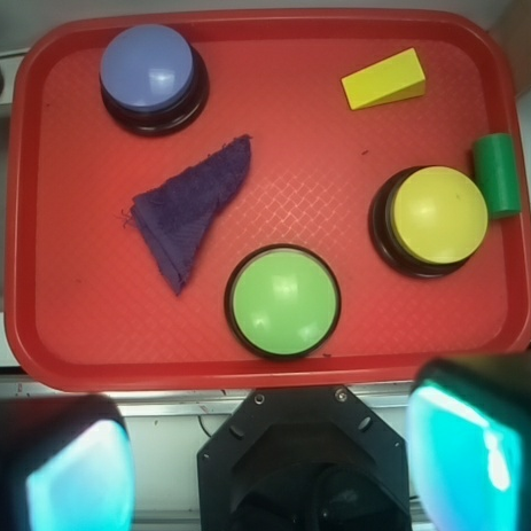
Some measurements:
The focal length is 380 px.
If this photo were mirrored horizontally, which would appear on the right, the green-topped button at pixel (283, 299) or the blue-topped button at pixel (150, 70)? The blue-topped button
Supposing the image were spun a quarter turn four times, would the yellow wedge block at pixel (383, 82) lie to the left or right of the blue-topped button at pixel (150, 70)? Right
